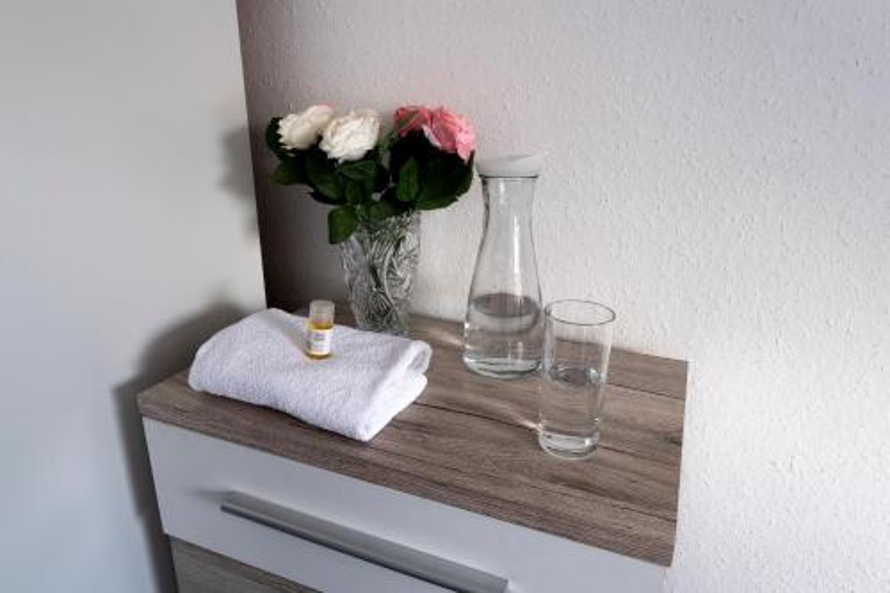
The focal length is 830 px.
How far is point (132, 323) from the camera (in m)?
0.941
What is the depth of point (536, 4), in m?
0.967
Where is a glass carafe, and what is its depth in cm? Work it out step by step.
Position in the image: (506, 275)
Edges: (501, 376), (511, 157)
Size in the image = sqrt((511 - 501)**2 + (376 - 157)**2) = 219 px
Physical size ~ 25.8 cm
Depth = focal length * physical size / size in the image = 830 * 25.8 / 219 = 97.8 cm
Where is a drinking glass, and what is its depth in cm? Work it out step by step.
Position in the image: (574, 376)
Edges: (566, 458), (581, 301)
Size in the image = sqrt((581 - 566)**2 + (458 - 301)**2) = 158 px
Physical size ~ 15.6 cm
Depth = focal length * physical size / size in the image = 830 * 15.6 / 158 = 81.9 cm
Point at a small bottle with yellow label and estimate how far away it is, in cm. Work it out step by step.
Position in the image: (319, 330)
Edges: (317, 358), (323, 301)
Size in the image = sqrt((323 - 317)**2 + (358 - 301)**2) = 57 px
Physical size ~ 6.4 cm
Depth = focal length * physical size / size in the image = 830 * 6.4 / 57 = 93.2 cm
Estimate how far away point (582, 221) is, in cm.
102.6
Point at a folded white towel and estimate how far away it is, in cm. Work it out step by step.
Position in the image: (308, 381)
Edges: (194, 357), (422, 387)
Size in the image = sqrt((422 - 194)**2 + (387 - 357)**2) = 230 px
Physical size ~ 24.8 cm
Depth = focal length * physical size / size in the image = 830 * 24.8 / 230 = 89.5 cm
